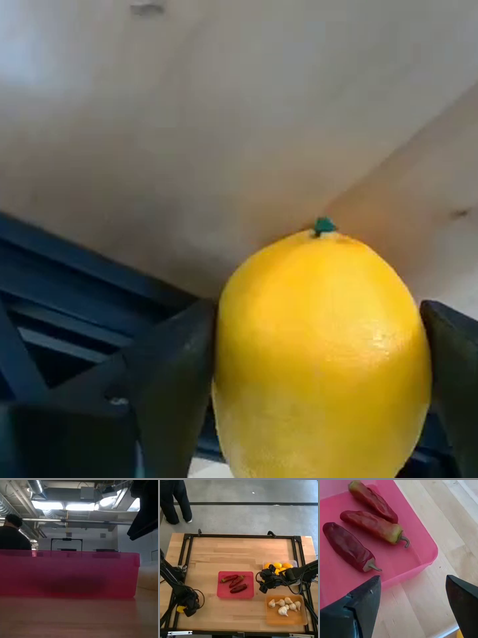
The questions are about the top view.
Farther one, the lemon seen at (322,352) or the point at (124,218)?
The point at (124,218) is further away.

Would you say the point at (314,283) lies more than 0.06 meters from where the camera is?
yes

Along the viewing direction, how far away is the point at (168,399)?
Roughly 7.8 centimeters from the viewpoint.

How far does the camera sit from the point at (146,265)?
It's roughly 13.3 centimeters from the lens.

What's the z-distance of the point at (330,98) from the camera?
It's 9.2 centimeters away.

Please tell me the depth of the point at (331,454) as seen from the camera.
I'd estimate 8.4 centimeters.

